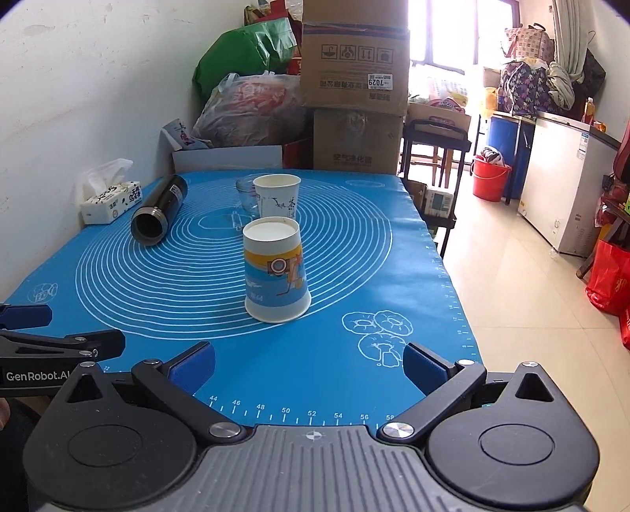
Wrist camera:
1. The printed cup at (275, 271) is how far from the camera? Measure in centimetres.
Maybe 25.6 cm.
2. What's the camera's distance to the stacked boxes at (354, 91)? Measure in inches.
Somewhere near 23.4 in.
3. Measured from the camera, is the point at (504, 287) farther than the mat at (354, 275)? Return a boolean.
True
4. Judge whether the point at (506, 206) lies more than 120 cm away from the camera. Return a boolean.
True
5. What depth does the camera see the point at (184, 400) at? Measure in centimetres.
Approximately 6.8 cm.
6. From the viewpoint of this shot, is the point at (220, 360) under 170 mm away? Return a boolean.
False
